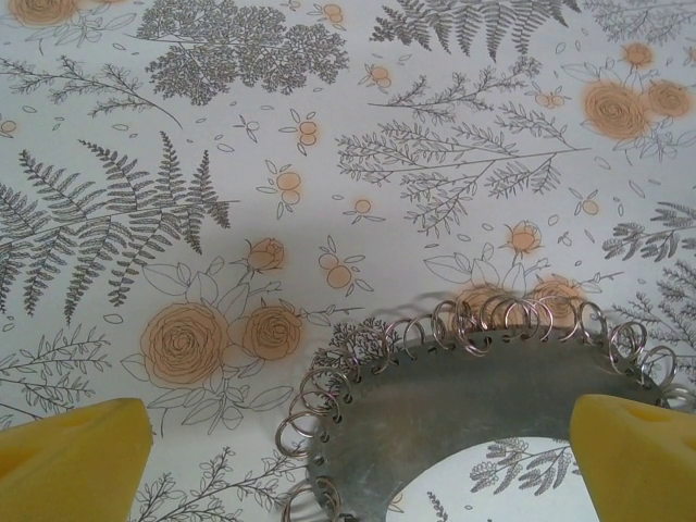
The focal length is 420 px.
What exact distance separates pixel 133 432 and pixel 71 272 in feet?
0.497

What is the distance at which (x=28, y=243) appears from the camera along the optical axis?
20.9 cm

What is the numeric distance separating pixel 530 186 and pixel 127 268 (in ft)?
0.730

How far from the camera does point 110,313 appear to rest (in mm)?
201

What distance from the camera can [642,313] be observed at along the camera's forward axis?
0.223 m

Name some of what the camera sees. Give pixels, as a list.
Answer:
- dull metal band (435,381)

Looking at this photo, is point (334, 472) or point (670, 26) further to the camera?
point (670, 26)

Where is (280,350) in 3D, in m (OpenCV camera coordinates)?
(-0.034, 0.042, 0.201)

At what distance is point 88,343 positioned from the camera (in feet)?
0.640

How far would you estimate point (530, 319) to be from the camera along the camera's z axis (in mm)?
216

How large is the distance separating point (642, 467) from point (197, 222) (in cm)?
20.5

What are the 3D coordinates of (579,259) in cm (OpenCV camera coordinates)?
(12.5, -0.1, 23.1)

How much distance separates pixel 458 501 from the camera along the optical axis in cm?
18.5

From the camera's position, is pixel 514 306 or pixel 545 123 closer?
pixel 514 306

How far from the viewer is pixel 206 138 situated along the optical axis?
0.238 metres

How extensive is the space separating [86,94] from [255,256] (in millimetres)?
142

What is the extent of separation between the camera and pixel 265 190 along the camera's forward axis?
23.0 cm

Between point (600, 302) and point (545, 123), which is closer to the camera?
point (600, 302)
